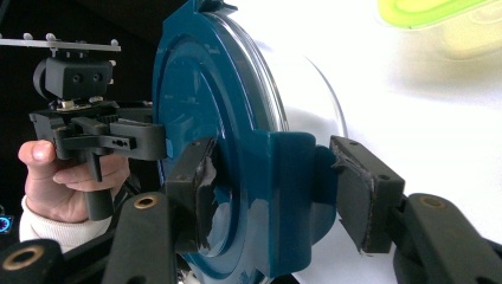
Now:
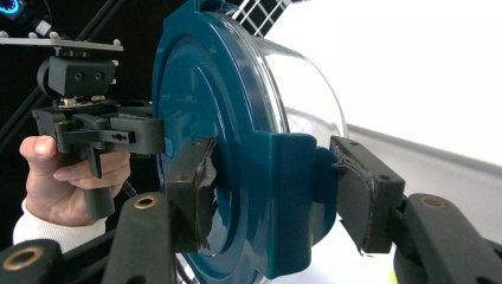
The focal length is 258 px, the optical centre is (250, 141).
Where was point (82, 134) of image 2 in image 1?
moved
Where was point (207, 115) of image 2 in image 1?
moved
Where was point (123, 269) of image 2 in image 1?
on the gripper
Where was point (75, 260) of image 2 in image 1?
on the gripper
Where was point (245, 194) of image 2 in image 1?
on the gripper
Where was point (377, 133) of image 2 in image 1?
out of view
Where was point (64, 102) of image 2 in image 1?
moved
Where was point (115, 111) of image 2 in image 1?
moved
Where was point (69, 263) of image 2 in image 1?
on the gripper
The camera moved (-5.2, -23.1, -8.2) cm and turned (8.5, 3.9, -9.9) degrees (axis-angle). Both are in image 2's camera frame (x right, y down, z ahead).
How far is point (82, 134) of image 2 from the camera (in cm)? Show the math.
In image 1: it moved, so can't triangulate
Depth by eye ≈ 17.5 cm
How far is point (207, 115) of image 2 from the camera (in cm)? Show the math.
In image 1: it moved, so can't triangulate
Depth by eye ≈ 11.0 cm
